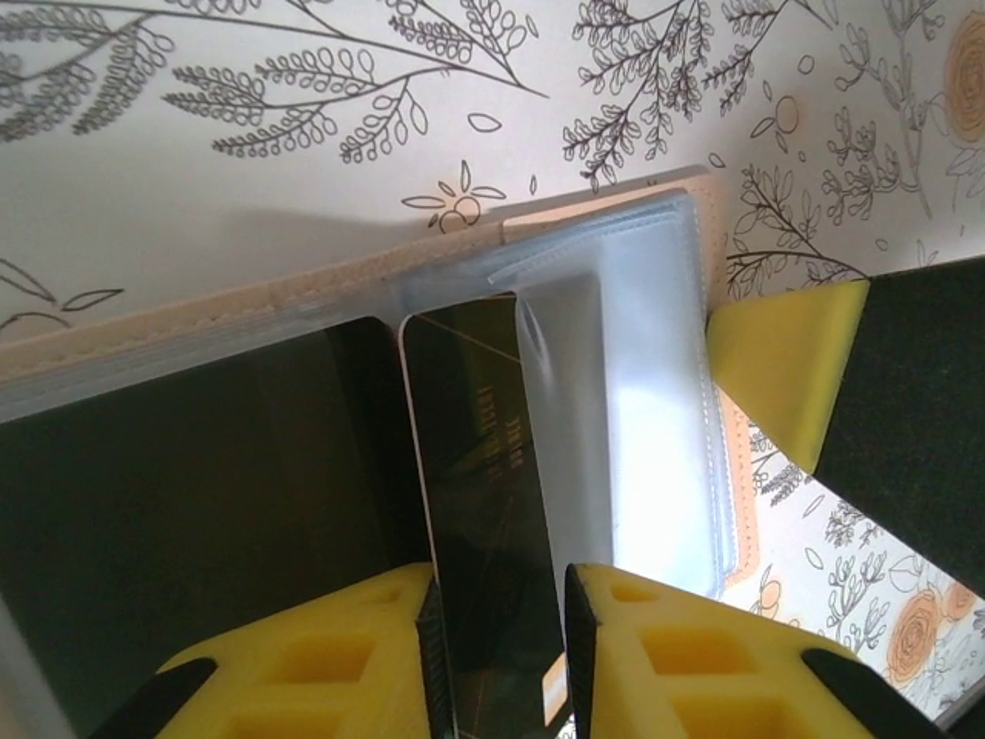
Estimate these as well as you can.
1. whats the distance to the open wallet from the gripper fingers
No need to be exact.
5 cm
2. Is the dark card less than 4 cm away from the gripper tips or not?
yes
